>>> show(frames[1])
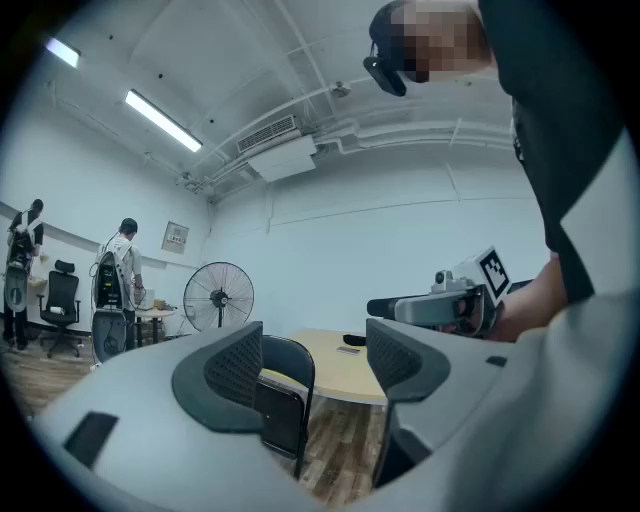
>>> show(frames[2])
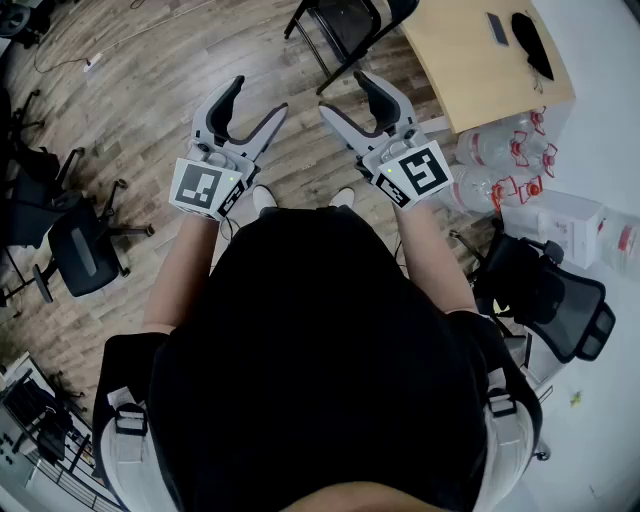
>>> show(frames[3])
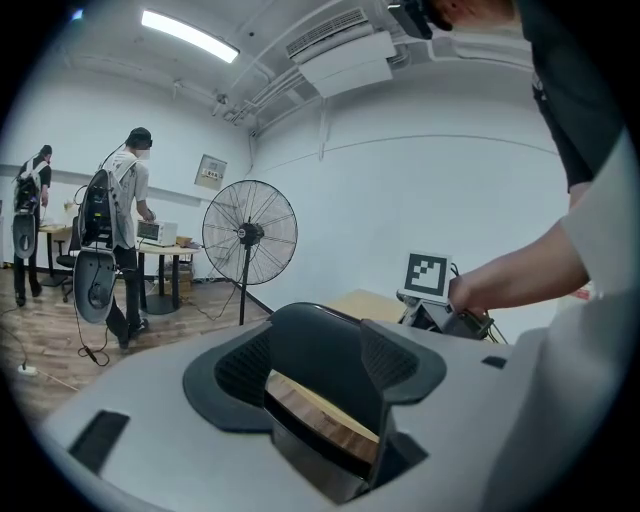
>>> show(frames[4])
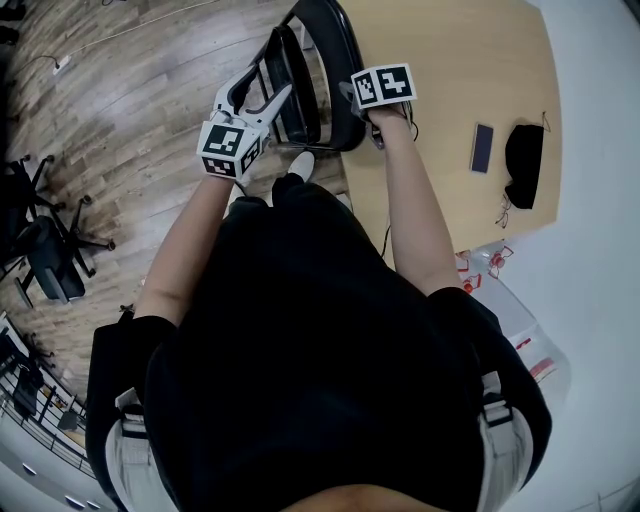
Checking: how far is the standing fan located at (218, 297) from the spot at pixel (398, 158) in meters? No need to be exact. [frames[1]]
I get 2.9 m.
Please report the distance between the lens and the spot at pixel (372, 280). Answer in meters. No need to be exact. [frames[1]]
The camera is 1.6 m from the spot at pixel (372, 280).
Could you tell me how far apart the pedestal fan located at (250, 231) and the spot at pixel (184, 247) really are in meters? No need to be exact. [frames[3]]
Straight line: 1.1 m.
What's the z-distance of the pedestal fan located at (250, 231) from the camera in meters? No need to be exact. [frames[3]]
1.1 m from the camera.
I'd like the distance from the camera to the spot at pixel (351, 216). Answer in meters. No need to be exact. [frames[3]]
I'd say 1.4 m.
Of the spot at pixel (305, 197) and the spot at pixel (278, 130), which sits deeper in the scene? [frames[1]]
The spot at pixel (305, 197) is deeper.
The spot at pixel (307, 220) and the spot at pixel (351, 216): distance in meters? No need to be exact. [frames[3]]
About 0.5 m.
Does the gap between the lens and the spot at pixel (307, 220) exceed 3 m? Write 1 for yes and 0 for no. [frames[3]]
0
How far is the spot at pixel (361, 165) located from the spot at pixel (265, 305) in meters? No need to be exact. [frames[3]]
I'd say 2.1 m.
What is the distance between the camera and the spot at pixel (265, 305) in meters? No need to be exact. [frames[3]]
Depth: 2.0 m.
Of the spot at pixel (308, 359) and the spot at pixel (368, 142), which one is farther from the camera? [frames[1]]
It would be the spot at pixel (368, 142).
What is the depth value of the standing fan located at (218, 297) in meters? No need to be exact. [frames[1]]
Somewhere near 1.4 m.
